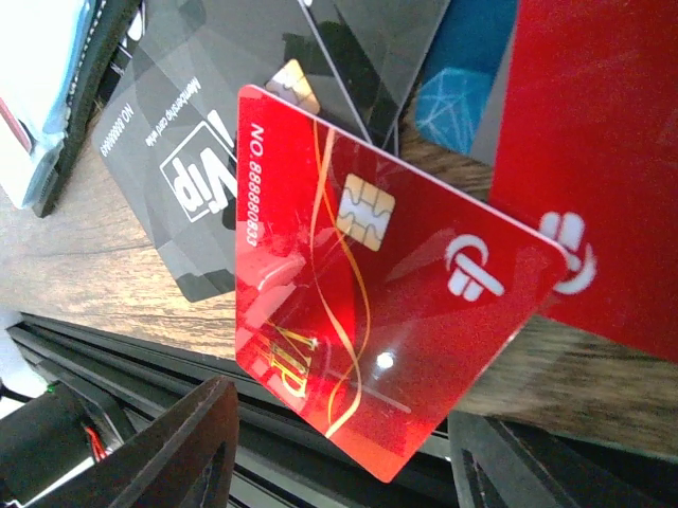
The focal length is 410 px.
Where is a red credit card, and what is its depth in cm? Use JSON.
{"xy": [385, 285], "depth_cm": 6.9}
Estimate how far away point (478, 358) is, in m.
0.065
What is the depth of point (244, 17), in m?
0.063
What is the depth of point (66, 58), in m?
0.090
